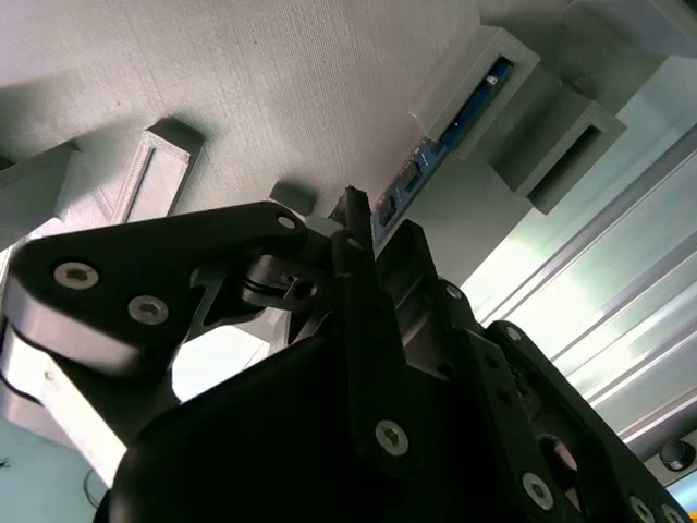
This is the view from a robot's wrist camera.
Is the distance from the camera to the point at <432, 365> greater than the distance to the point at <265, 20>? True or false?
False.
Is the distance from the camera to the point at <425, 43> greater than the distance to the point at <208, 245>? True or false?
True.
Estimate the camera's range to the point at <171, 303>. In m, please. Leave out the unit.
0.076
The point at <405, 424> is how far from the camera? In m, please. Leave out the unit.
0.070
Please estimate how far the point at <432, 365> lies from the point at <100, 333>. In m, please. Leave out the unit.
0.071
